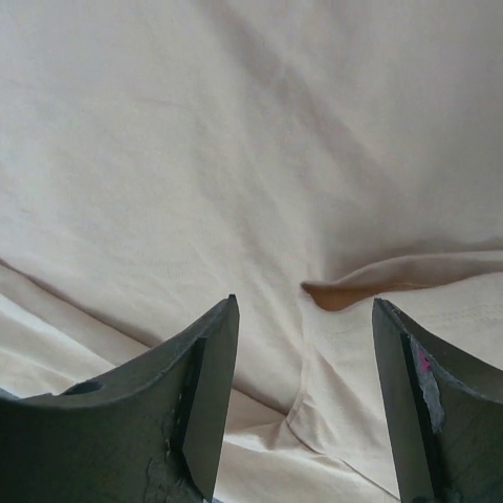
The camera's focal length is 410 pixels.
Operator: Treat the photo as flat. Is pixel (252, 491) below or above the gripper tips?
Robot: Below.
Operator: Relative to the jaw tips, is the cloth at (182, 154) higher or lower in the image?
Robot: Higher.
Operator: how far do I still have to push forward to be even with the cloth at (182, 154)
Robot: 3.4 in.
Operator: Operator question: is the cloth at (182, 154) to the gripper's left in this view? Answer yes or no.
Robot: Yes.
